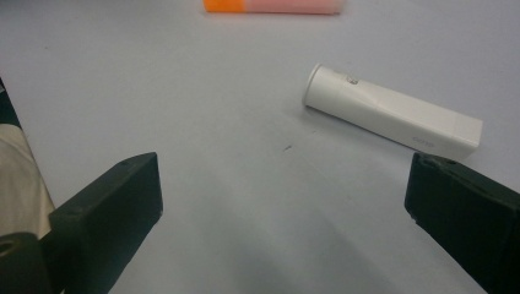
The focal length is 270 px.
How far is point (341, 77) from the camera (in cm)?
14.6
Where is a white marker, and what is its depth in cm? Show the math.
Location: (428, 128)
Edges: (308, 86), (477, 144)
Size in the image = sqrt((477 - 308)**2 + (144 - 86)**2) = 179 px
Physical size ~ 8.6 cm
Distance = focal length * physical size / size in the image = 270 * 8.6 / 179 = 13.0 cm
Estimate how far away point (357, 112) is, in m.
0.144
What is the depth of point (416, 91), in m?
0.169
